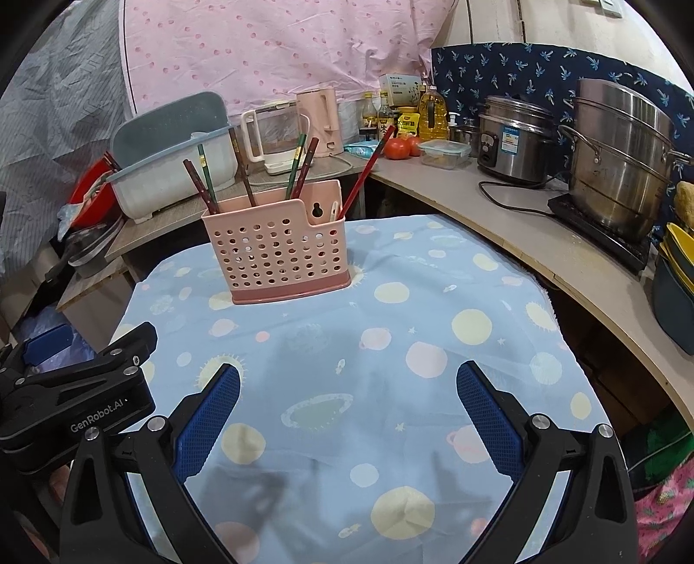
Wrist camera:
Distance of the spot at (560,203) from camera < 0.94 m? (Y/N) Y.
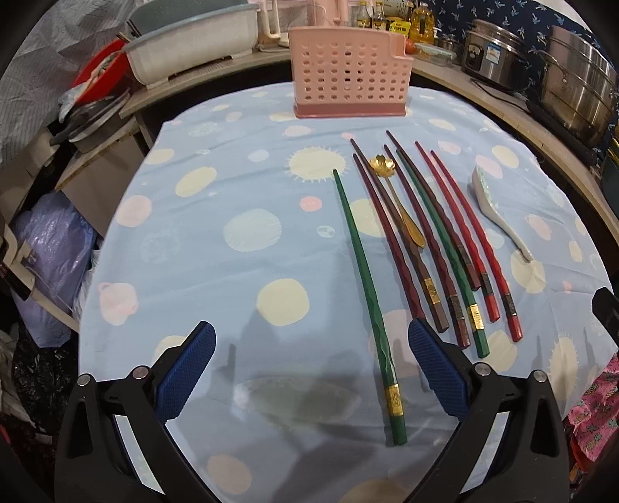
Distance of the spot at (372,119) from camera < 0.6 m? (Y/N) Y.
